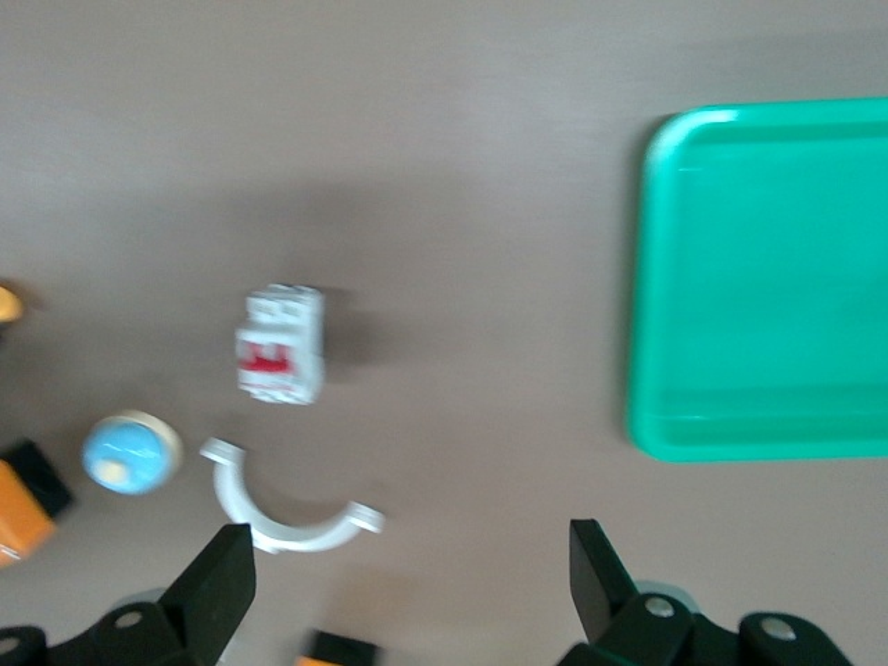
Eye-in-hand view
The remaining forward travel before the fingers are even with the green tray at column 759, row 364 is 262 mm.
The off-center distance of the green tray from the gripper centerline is 262 mm right.
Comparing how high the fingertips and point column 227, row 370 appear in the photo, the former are lower.
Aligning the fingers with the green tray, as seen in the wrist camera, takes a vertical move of 6 mm up.
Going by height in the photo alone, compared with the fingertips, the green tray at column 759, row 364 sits higher.
